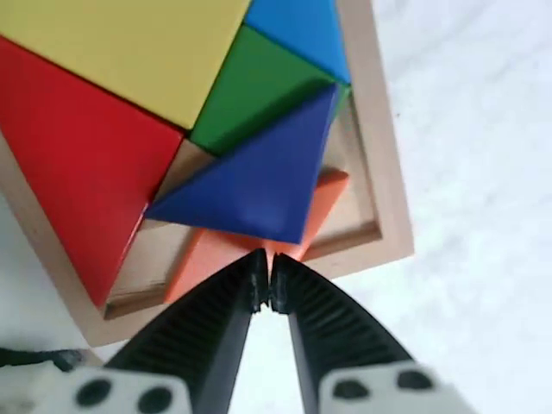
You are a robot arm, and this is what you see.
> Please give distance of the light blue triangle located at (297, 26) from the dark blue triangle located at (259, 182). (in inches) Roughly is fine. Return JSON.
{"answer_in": 2}
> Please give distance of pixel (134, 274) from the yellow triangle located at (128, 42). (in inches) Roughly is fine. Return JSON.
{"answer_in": 3}
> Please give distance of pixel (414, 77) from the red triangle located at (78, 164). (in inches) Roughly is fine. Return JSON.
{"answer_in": 4}
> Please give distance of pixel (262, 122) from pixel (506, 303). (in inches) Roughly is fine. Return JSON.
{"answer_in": 5}
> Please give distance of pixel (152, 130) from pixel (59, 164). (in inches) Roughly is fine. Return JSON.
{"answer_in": 1}
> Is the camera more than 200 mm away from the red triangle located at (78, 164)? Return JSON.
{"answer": false}
